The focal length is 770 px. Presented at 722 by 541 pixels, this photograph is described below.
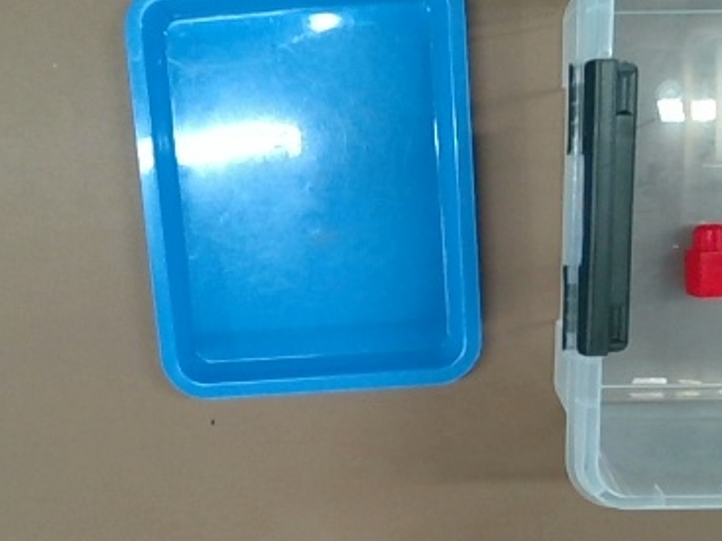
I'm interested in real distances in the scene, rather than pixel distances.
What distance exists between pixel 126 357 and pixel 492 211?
33.5 cm

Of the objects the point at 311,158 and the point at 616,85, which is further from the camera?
the point at 311,158

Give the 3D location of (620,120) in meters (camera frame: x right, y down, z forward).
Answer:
(0.156, -0.090, 0.463)

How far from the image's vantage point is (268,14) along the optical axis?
62.1 centimetres

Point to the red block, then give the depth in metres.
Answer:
(709, 262), 0.600 metres

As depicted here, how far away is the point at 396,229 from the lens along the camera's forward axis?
0.638 metres

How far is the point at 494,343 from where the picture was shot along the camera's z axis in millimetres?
647

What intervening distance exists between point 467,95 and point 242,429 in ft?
1.107

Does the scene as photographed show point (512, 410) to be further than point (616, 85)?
Yes

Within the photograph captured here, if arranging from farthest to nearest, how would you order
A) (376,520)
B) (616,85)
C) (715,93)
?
(376,520) > (715,93) > (616,85)

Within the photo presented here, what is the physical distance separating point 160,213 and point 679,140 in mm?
426

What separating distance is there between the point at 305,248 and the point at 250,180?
7.3cm

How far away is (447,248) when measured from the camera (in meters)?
0.632

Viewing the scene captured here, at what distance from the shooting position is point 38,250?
64.7 centimetres

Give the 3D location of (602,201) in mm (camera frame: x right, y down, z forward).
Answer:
(146, -41, 461)

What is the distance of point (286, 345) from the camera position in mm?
650

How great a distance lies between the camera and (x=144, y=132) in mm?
610

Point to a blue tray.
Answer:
(307, 176)

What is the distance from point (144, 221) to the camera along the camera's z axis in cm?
64.2
